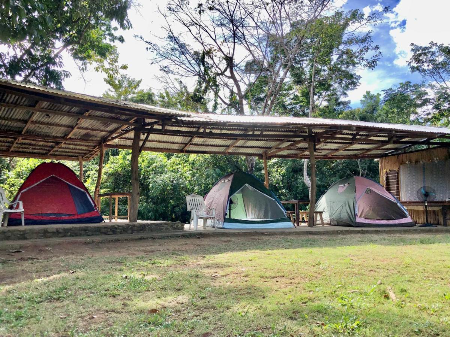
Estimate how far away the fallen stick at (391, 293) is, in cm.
304.7
